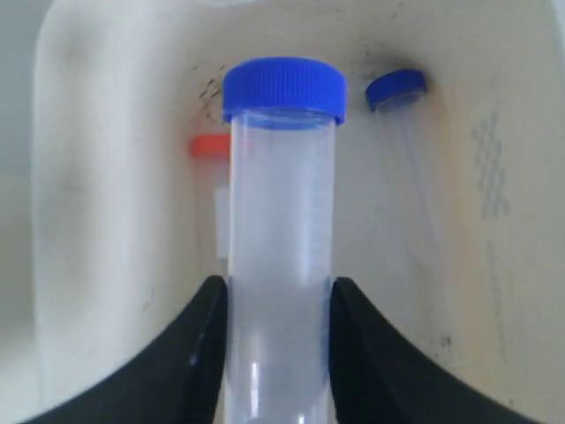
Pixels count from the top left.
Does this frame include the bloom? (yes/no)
no
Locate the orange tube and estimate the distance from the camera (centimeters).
(210, 146), 27 cm
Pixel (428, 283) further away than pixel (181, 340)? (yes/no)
yes
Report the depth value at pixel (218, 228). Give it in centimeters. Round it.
In camera coordinates, pixel (218, 228) has a depth of 27 cm.
